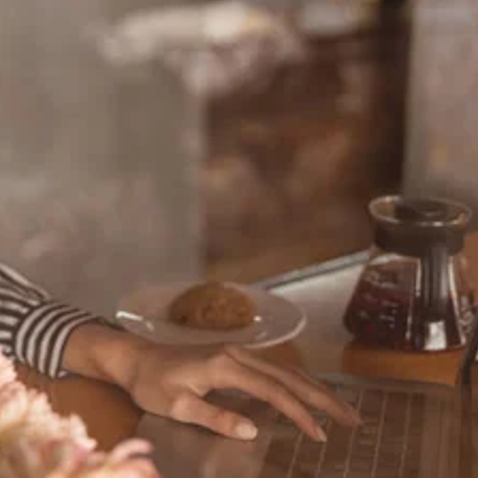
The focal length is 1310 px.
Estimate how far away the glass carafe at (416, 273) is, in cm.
133.0
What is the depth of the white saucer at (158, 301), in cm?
135.2
